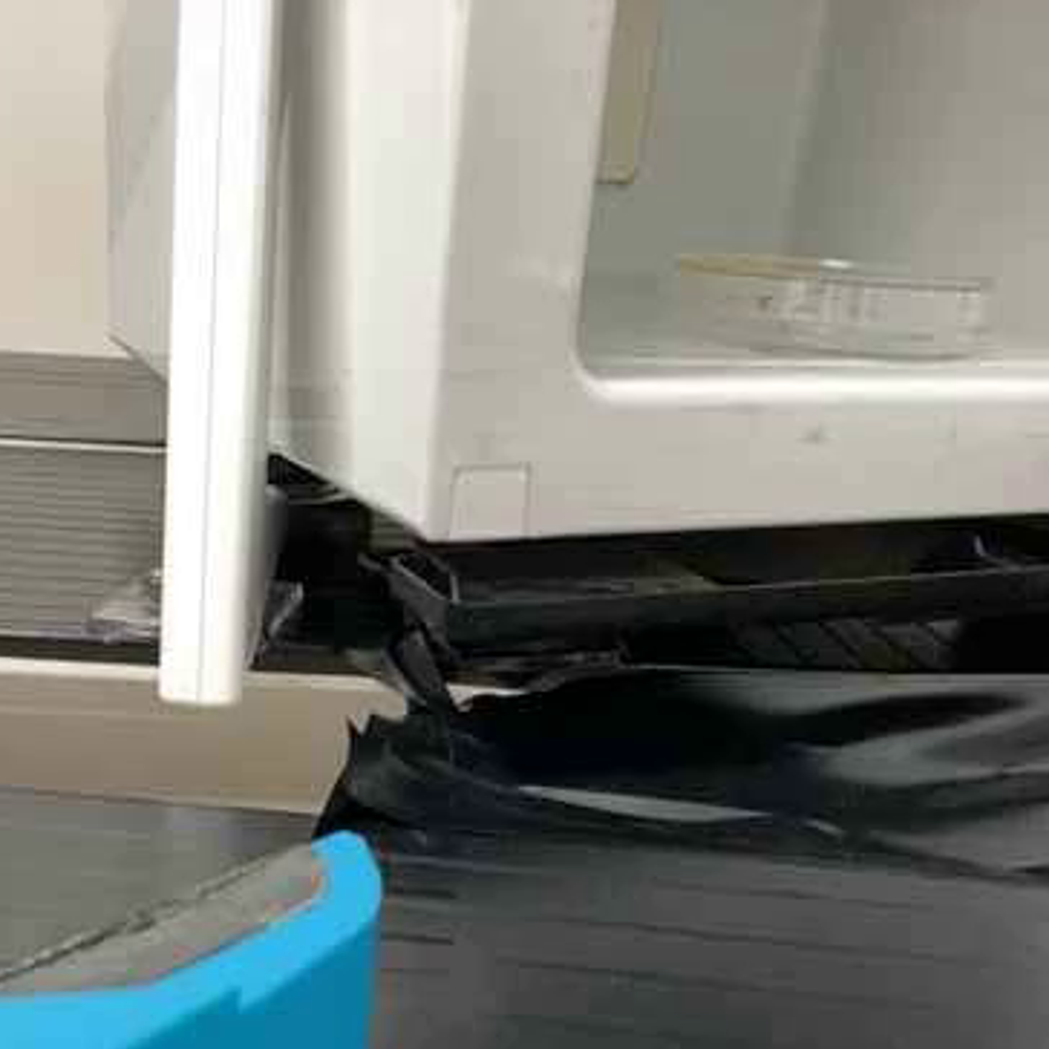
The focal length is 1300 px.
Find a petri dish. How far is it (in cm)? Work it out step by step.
Pixel: (750, 301)
Edges: (682, 297), (989, 316)
Size in the image = √((989 - 682)² + (316 - 297)²) = 308 px
Actual size ≈ 9.5 cm
Depth = focal length · actual size / size in the image = 1300 · 9.5 / 308 = 40.1 cm
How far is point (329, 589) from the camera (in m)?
0.39
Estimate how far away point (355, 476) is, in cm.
32.0
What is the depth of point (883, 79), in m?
0.55
